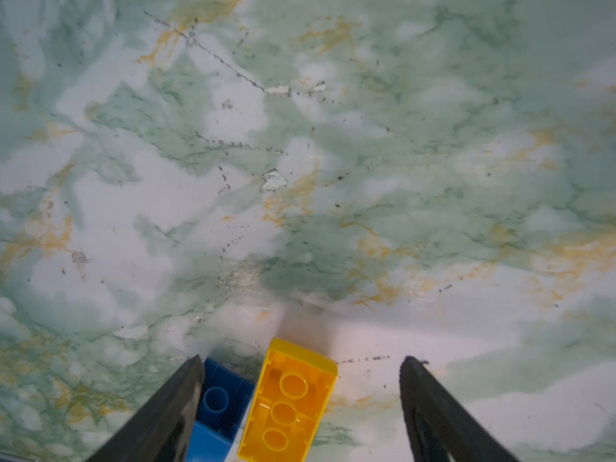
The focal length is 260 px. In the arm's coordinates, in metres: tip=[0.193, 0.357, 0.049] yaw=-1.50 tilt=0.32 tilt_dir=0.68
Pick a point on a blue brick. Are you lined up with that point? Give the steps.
Blue brick: pixel (219, 399)
Spot straight below the gripper: (309, 314)
Gap right in the picture: about -0.045 m
Gap up in the picture: about -0.043 m
Picture right, in the arm's axes = (cos(yaw), sin(yaw)) = (cos(-1.50), sin(-1.50)) = (0.071, -0.997)
Picture up, in the arm's axes = (-sin(yaw), cos(yaw)) = (0.997, 0.071)
Move = gap right * picture right + gap up * picture up = -0.045 * (0.071, -0.997) + (-0.043) * (0.997, 0.071) = (-0.046, 0.042) m
Goal = tip + move = (0.193, 0.357) + (-0.046, 0.042) = (0.147, 0.399) m
Distance to move = sqrt((-0.046)^2 + 0.042^2) = 0.062 m
Lined up (within 0.02 m)? 0.062 >= 0.02, so no
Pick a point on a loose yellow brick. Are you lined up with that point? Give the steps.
Loose yellow brick: pixel (284, 403)
Spot straight below the gripper: (309, 314)
Gap right in the picture: about -0.008 m
Gap up in the picture: about -0.032 m
Picture right, in the arm's axes = (cos(yaw), sin(yaw)) = (cos(-1.50), sin(-1.50)) = (0.071, -0.997)
Picture up, in the arm's axes = (-sin(yaw), cos(yaw)) = (0.997, 0.071)
Move = gap right * picture right + gap up * picture up = -0.008 * (0.071, -0.997) + (-0.032) * (0.997, 0.071) = (-0.032, 0.006) m
Goal = tip + move = (0.193, 0.357) + (-0.032, 0.006) = (0.161, 0.363) m
Distance to move = sqrt((-0.032)^2 + 0.006^2) = 0.033 m
Lined up (within 0.02 m)? 0.033 >= 0.02, so no
